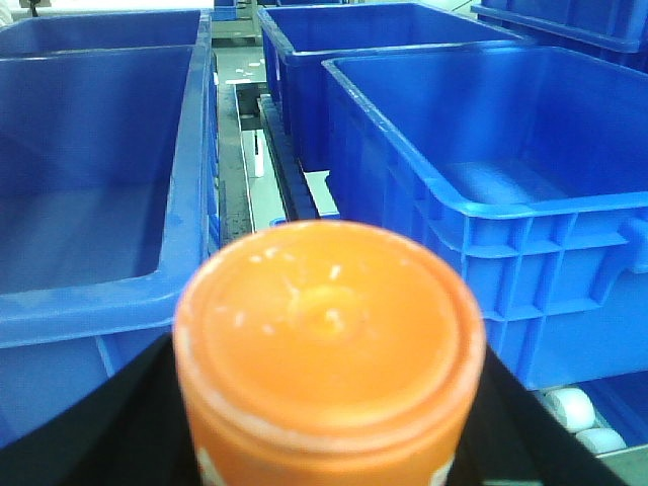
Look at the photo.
Prompt: depth of the spot at [597, 464]
Give it in cm. A rough figure will do.
Response: About 7 cm.

Prompt: From the camera's point of view, how much farther is the spot at [62, 179] than the spot at [441, 336], in cm? A rough figure will do.
Response: About 54 cm.

Prompt: what depth is the spot at [198, 49] at
Give it in cm. A rough figure will do.
Response: About 55 cm.

Prompt: Report the depth value at the spot at [372, 109]. Give it in cm. A rough figure will do.
Response: About 43 cm.

